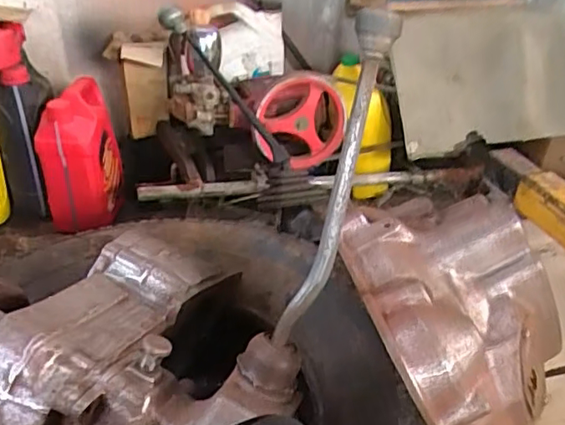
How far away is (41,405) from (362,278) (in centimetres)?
31.8

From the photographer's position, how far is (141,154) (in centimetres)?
132.3

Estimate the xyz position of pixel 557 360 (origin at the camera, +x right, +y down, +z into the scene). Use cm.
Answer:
(44.8, 24.1, 92.8)

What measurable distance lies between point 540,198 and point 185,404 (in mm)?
807

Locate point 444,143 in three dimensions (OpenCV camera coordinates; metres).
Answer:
(0.342, -0.146, 1.207)

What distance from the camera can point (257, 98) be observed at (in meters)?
1.106

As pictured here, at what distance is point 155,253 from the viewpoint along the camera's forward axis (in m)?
0.710

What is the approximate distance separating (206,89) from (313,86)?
0.210 meters

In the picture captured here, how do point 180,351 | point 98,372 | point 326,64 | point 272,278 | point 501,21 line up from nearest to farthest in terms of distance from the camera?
1. point 98,372
2. point 180,351
3. point 272,278
4. point 501,21
5. point 326,64

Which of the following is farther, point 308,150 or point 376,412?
point 308,150

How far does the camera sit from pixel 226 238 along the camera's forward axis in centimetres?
89.7

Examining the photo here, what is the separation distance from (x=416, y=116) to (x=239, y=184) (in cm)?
39.4

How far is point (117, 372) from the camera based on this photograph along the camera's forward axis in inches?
20.92

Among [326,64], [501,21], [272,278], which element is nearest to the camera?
[272,278]

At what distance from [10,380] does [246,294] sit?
1.241 feet

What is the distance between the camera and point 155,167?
4.326ft

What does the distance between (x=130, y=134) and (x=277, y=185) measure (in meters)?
0.439

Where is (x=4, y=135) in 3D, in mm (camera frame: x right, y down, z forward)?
(-554, -154, 1138)

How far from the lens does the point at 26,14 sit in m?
1.152

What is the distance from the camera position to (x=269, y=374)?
53.7cm

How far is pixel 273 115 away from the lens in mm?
1173

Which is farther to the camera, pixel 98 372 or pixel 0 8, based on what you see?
pixel 0 8

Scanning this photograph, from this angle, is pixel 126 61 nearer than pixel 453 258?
No
